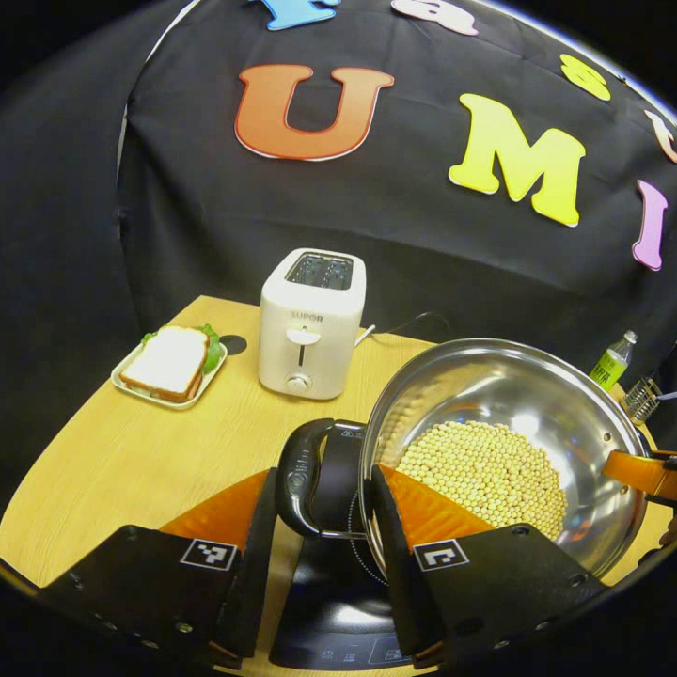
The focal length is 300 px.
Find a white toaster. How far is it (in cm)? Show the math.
Location: (313, 290)
Endpoints: (261, 315), (357, 330)
Size in the image = sqrt((357 - 261)^2 + (330 - 315)^2) = 97 px
Real size ≈ 10.8 cm
Depth = focal length * real size / size in the image = 300 * 10.8 / 97 = 33.4 cm
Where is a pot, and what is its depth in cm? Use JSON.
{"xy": [493, 382], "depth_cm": 23.8}
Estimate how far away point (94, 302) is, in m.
0.49
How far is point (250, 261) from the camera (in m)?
0.58
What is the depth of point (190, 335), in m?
0.38
